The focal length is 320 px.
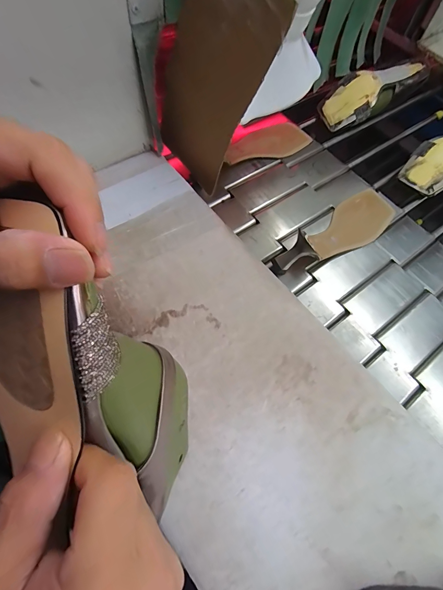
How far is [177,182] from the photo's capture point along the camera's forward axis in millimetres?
451

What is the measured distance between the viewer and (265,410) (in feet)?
1.070

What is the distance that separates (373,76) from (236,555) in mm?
764

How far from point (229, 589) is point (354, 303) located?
34.7 cm

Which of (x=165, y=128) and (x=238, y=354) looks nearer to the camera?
(x=238, y=354)

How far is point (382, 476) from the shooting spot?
0.999ft

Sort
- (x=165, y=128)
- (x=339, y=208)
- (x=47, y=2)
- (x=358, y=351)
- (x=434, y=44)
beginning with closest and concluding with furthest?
(x=47, y=2) < (x=358, y=351) < (x=165, y=128) < (x=339, y=208) < (x=434, y=44)

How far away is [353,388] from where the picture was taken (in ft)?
1.120

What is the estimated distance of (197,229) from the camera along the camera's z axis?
41.6cm

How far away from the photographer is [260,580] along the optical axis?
267 mm

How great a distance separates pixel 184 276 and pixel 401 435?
28.6 centimetres

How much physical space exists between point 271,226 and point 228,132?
164 mm

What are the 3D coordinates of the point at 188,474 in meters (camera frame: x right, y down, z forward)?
(-0.031, 0.166, 0.300)

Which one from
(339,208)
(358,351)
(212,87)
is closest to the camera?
(212,87)

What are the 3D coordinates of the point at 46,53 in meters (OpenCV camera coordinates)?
(-0.169, -0.233, 0.303)

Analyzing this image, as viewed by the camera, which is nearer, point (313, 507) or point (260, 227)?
point (313, 507)

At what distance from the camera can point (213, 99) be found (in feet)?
1.231

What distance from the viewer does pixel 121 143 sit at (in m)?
0.434

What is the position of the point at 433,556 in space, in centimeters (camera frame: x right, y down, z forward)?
(18.4, 22.7, 28.1)

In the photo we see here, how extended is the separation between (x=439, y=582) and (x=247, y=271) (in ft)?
1.091

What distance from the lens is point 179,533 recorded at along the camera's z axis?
27.8cm

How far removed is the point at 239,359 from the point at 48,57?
14.03 inches
